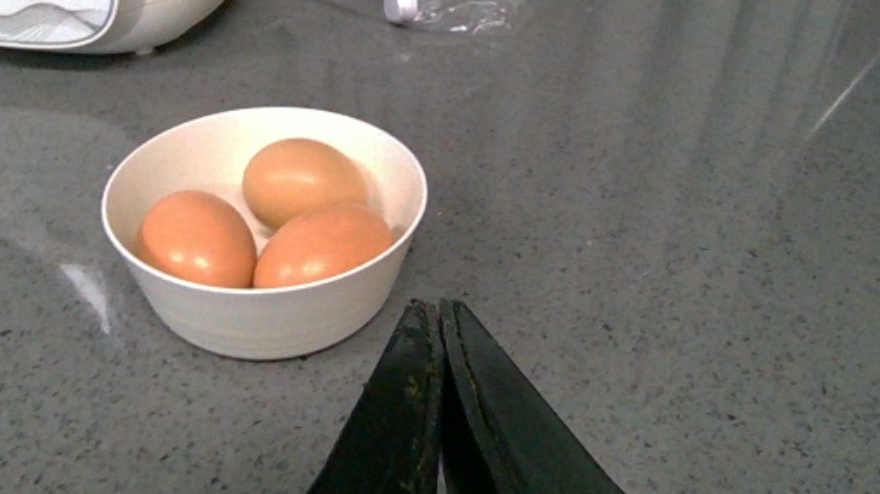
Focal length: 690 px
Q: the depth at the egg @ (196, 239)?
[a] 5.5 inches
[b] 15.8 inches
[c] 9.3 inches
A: [c] 9.3 inches
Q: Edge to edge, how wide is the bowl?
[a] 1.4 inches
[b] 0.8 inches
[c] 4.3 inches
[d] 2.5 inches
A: [c] 4.3 inches
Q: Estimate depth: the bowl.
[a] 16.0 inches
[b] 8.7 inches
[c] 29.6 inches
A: [b] 8.7 inches
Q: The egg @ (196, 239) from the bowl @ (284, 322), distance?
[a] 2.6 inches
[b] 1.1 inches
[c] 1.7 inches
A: [c] 1.7 inches
